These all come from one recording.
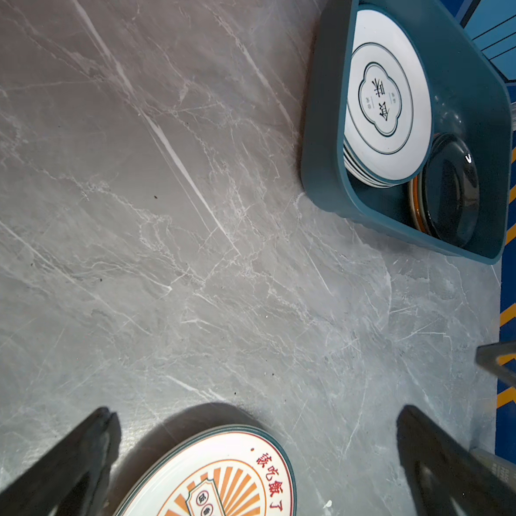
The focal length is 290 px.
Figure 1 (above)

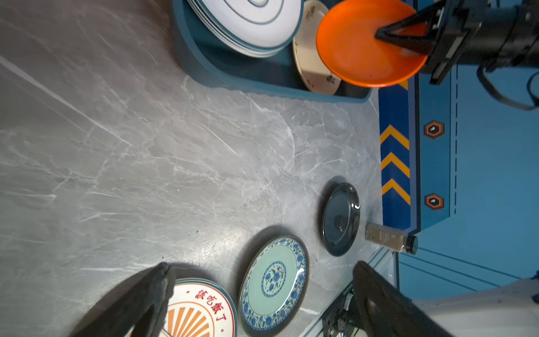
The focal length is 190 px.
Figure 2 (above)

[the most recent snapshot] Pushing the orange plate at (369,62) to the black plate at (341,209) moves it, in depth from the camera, farther
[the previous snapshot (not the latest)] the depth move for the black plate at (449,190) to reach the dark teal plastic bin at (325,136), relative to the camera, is closer
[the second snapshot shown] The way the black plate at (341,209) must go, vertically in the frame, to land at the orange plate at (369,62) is up.
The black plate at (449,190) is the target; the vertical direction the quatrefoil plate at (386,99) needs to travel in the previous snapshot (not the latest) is down.
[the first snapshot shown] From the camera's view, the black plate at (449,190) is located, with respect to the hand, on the right.
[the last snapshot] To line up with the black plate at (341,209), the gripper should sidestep right.
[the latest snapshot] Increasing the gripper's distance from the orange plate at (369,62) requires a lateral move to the left.
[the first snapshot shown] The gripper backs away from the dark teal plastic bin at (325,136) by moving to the left.
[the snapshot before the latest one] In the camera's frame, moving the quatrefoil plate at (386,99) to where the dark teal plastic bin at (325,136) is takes 3.6 inches left, 2.9 inches down and 3.4 inches back.
